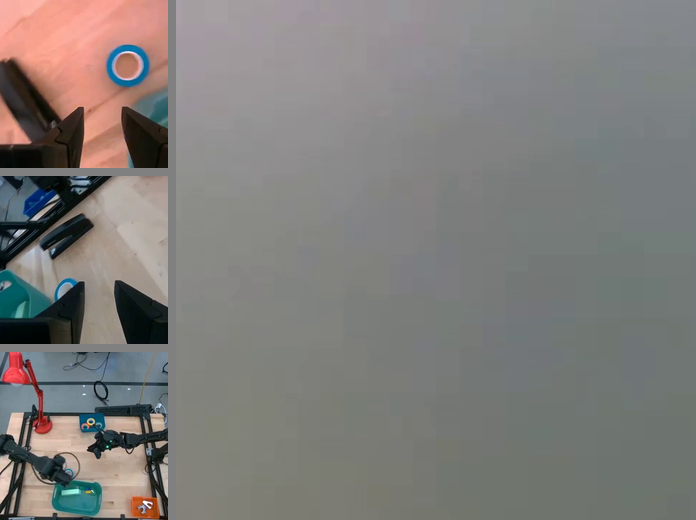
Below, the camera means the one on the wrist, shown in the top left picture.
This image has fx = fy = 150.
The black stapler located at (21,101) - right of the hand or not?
no
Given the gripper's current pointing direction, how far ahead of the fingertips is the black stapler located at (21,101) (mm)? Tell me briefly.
108 mm along the approach axis.
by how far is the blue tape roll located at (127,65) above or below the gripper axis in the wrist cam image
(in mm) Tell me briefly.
Approximately 5 mm up.
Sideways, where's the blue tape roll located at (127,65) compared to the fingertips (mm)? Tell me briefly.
Approximately 51 mm right.
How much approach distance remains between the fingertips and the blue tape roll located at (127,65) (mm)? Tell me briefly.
Roughly 134 mm.
